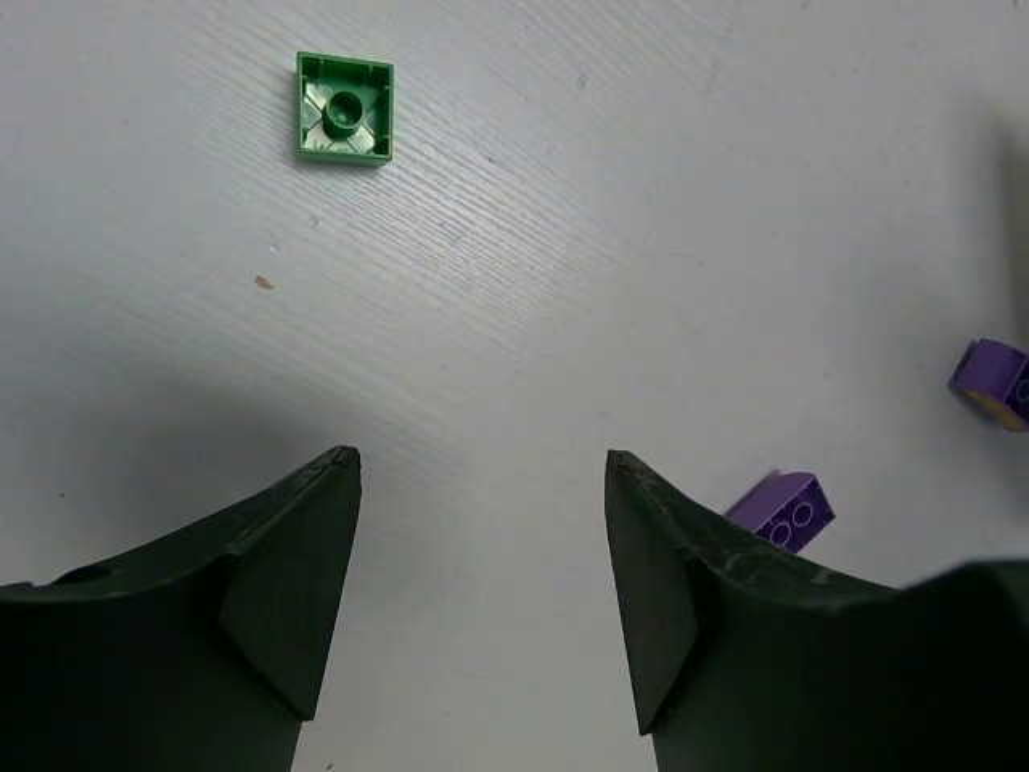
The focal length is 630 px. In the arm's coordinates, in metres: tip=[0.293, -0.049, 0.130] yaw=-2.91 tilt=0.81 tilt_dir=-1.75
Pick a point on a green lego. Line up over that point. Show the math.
Green lego: at (344, 95)
Going straight down, the gripper lands at: (381, 390)
Error right in the picture ≈ -0.013 m
Error up in the picture ≈ 0.107 m
Picture right, in the arm's axes = (cos(yaw), sin(yaw)) = (cos(-2.91), sin(-2.91)) = (-0.973, -0.230)
Picture up, in the arm's axes = (-sin(yaw), cos(yaw)) = (0.230, -0.973)
Move = error right × picture right + error up × picture up = -0.013 × (-0.973, -0.230) + 0.107 × (0.230, -0.973) = (0.037, -0.101) m
New position = tip + move = (0.293, -0.049) + (0.037, -0.101) = (0.330, -0.150) m
Length of the move = √(0.037² + (-0.101)²) = 0.108 m
Lined up before the move (within 0.02 m)? 0.108 ≥ 0.02, so no
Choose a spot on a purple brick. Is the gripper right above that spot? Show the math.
Purple brick: at (788, 510)
Going straight down, the gripper lands at: (381, 390)
Error right in the picture ≈ 0.198 m
Error up in the picture ≈ -0.070 m
Picture right, in the arm's axes = (cos(yaw), sin(yaw)) = (cos(-2.91), sin(-2.91)) = (-0.973, -0.230)
Picture up, in the arm's axes = (-sin(yaw), cos(yaw)) = (0.230, -0.973)
Move = error right × picture right + error up × picture up = 0.198 × (-0.973, -0.230) + (-0.070) × (0.230, -0.973) = (-0.209, 0.023) m
New position = tip + move = (0.293, -0.049) + (-0.209, 0.023) = (0.084, -0.026) m
Length of the move = √((-0.209)² + 0.023²) = 0.210 m
Lined up (within 0.02 m)? 0.210 ≥ 0.02, so no
